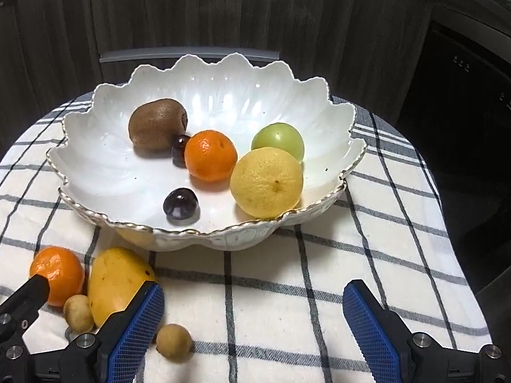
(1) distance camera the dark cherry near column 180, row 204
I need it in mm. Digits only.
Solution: 208
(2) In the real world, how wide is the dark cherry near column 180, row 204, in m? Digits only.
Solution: 0.028
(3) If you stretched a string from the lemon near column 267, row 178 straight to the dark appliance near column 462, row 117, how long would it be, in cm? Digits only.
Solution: 54.1
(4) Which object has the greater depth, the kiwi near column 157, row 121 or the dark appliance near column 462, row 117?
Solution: dark appliance
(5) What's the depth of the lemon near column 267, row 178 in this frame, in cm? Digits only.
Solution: 18.4
